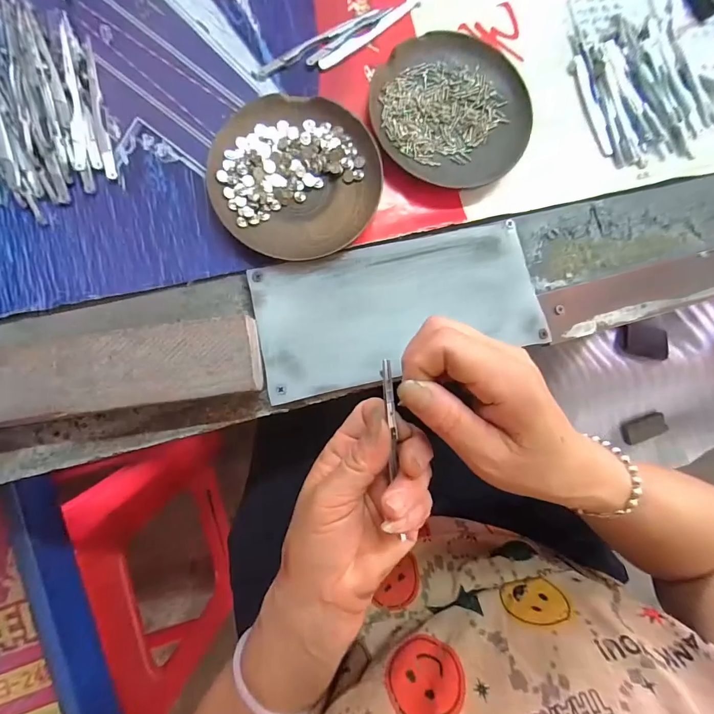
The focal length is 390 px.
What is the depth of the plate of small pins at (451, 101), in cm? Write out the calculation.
Edge pixels: (368, 110), (532, 110)
Actual span ≈ 12.1 cm
Apparent span = 532 - 368 = 164 px
Depth = focal length · actual span / apparent span = 390 · 12.1 / 164 = 28.8 cm
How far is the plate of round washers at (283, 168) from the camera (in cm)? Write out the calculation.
Edge pixels: (205, 177), (383, 178)
Actual span ≈ 12.5 cm
Apparent span = √((383 - 205)² + (178 - 177)²) = 178 px
Depth = focal length · actual span / apparent span = 390 · 12.5 / 178 = 27.4 cm
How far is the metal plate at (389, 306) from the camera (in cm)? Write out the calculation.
Edge pixels: (258, 340), (530, 277)
Actual span ≈ 19.7 cm
Apparent span = √((530 - 258)² + (340 - 277)²) = 279 px
Depth = focal length · actual span / apparent span = 390 · 19.7 / 279 = 27.5 cm
